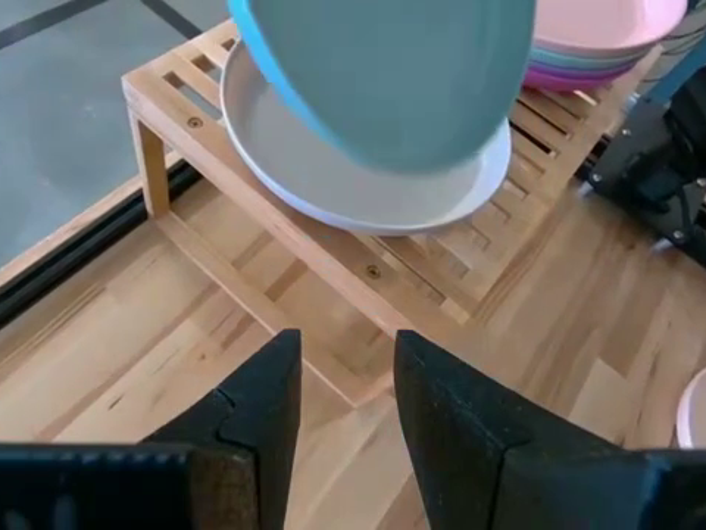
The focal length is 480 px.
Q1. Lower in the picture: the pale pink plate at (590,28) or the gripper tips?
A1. the gripper tips

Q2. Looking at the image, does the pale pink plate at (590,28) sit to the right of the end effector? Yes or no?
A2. yes

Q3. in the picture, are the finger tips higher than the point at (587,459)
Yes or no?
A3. yes

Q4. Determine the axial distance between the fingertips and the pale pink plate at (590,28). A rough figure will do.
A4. 0.28 meters

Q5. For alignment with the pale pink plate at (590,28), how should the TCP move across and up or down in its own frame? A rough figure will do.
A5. right 0.19 meters; up 0.10 meters

